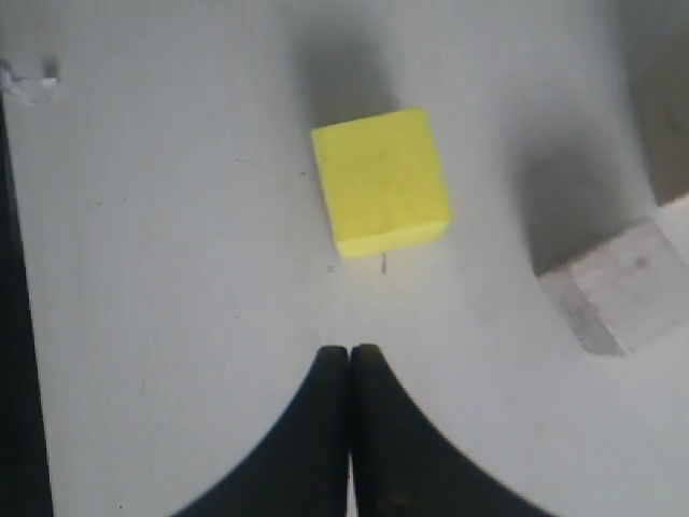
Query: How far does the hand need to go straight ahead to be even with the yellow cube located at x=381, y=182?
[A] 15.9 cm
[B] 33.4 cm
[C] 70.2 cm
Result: [A] 15.9 cm
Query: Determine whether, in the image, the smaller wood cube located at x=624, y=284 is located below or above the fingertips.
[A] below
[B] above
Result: [B] above
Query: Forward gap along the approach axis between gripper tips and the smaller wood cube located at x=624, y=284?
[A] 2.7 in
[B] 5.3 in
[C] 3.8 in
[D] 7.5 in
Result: [B] 5.3 in
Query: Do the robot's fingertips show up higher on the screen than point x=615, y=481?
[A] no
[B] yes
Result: [B] yes
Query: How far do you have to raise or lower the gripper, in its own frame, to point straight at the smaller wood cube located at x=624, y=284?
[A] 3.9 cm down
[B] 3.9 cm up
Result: [A] 3.9 cm down
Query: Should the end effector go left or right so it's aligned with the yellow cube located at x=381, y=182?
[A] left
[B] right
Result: [B] right
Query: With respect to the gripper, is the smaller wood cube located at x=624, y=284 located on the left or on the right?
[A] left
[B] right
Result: [B] right
